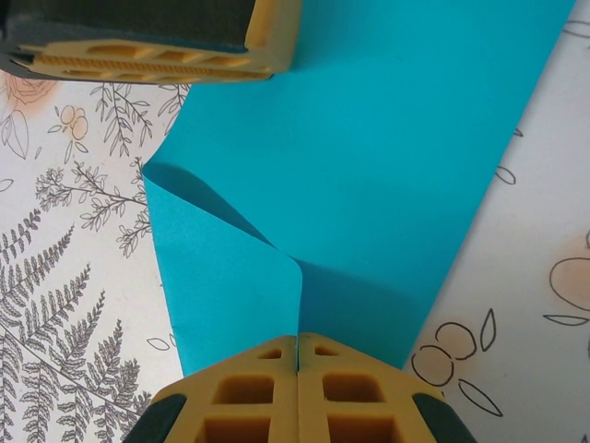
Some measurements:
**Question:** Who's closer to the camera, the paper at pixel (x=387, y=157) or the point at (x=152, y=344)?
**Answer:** The paper at pixel (x=387, y=157) is closer to the camera.

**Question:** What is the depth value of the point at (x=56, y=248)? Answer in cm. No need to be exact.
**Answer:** Depth: 14cm.

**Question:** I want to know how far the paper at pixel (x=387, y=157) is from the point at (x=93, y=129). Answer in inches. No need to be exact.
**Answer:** It comes to 5in.

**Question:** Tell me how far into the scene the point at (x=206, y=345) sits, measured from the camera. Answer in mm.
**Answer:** Looks like 109mm.

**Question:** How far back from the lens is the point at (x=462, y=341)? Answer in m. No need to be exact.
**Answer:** Looks like 0.08m.

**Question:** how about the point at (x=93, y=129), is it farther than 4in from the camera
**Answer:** yep

